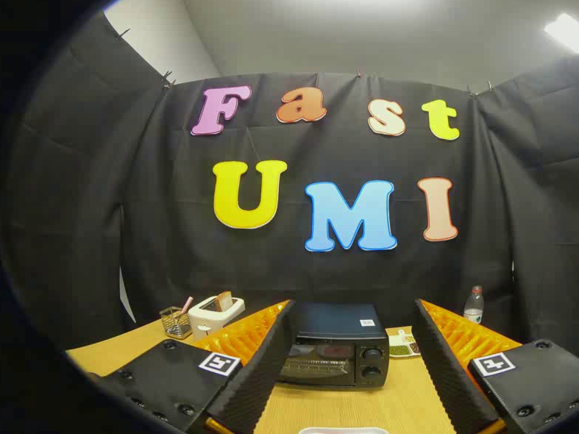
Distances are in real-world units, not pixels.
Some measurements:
<question>Can you estimate how far the spot at pixel (256, 54) is from the spot at pixel (332, 236)? Reply in plain English.</question>
<answer>Straight-line distance, the spot at pixel (332, 236) to the spot at pixel (256, 54): 232.5 cm.</answer>
<question>Can you estimate how far the bottle near (474, 304) is from the spot at pixel (194, 287)? Reply in plain English.</question>
<answer>Straight-line distance, the spot at pixel (194, 287) to the bottle near (474, 304): 101.6 cm.</answer>
<question>Can you estimate how far the oven near (333, 346) is from the white toaster near (213, 318)? Reply in plain English.</question>
<answer>Straight-line distance, the white toaster near (213, 318) to the oven near (333, 346): 31.8 cm.</answer>
<question>Can you estimate how far the spot at pixel (372, 335) is from the small dish near (404, 346)? Reply in plain English.</question>
<answer>Straight-line distance, the small dish near (404, 346) to the spot at pixel (372, 335): 28.4 cm.</answer>
<question>Can you estimate how far the spot at pixel (446, 211) is from the spot at pixel (482, 49)? Reply in plain English.</question>
<answer>Straight-line distance, the spot at pixel (482, 49) to the spot at pixel (446, 211): 193.7 cm.</answer>
